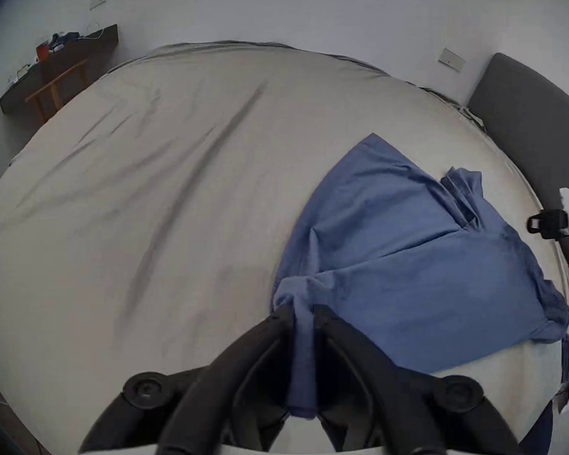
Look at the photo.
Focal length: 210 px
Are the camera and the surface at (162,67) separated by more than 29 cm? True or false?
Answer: True
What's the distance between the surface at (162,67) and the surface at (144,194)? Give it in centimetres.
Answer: They're about 65.5 cm apart.
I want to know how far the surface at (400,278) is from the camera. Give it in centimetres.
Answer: About 19.7 cm from the camera.
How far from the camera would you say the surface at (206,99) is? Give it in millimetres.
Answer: Maybe 394 mm.
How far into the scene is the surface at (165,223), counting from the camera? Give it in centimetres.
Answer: About 22.5 cm.
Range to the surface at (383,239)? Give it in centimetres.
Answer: 24.2 cm.
